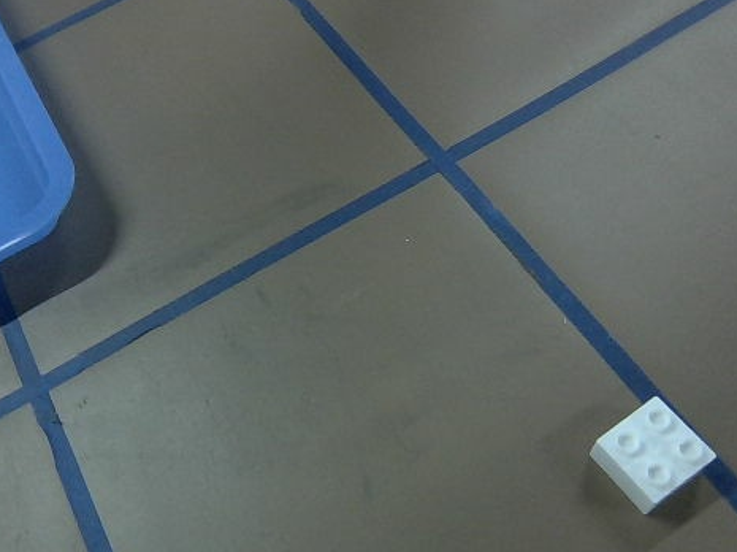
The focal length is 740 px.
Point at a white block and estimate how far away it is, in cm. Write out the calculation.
Pixel: (652, 454)
Edges: (618, 484), (683, 424)
Apparent size = sqrt((683 - 618)^2 + (484 - 424)^2) = 88 px
Physical size ≈ 3.4 cm
Depth = focal length * physical size / apparent size = 740 * 3.4 / 88 = 28.6 cm
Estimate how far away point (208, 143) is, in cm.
42.0
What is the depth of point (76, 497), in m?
0.336
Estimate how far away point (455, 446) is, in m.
0.320
